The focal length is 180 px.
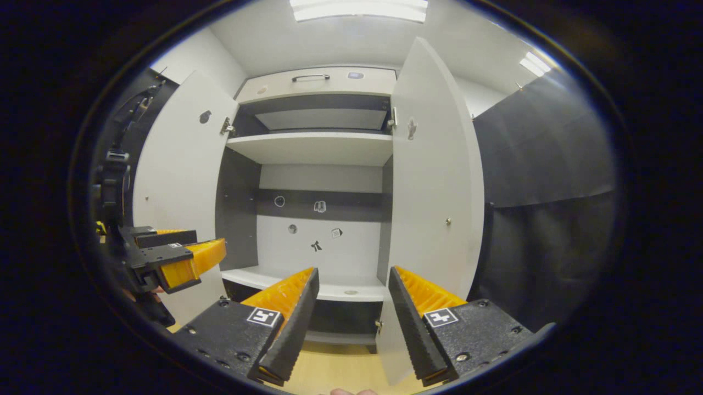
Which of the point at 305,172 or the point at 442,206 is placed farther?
the point at 305,172

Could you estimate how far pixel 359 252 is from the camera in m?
0.688

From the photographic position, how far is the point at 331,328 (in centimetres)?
50.3

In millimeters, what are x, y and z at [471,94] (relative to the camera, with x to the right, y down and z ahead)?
(1061, -1092, 1002)

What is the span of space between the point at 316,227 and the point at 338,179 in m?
0.237

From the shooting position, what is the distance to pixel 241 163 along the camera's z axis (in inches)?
20.18

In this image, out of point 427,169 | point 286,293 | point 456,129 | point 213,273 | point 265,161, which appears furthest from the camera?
point 265,161

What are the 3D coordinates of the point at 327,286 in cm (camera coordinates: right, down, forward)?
(-8.0, 30.5, 49.8)

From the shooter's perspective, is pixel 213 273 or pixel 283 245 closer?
pixel 213 273

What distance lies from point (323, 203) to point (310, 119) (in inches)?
14.78

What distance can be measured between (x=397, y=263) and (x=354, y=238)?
38.2 centimetres

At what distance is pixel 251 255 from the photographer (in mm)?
608

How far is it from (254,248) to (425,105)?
0.779 m

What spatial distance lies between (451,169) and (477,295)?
4.162 feet

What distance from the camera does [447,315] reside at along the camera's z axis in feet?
0.199

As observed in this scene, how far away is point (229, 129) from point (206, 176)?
17.3 centimetres

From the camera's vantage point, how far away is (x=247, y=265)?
1.856 ft

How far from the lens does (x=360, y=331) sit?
0.509 m

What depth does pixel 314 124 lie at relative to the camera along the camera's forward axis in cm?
61.2

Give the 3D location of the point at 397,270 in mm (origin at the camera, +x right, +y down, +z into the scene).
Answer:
(38, 67, 136)

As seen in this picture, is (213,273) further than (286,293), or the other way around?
(213,273)

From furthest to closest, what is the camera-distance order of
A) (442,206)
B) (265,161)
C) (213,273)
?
(265,161), (213,273), (442,206)

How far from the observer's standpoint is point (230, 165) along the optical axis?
45.1cm
